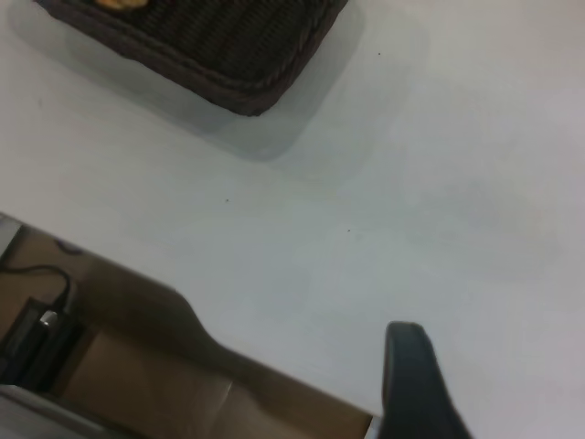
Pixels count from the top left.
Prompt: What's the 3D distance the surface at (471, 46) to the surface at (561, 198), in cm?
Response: About 16.5 cm apart.

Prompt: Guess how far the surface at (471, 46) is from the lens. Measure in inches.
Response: The depth is 20.7 in.

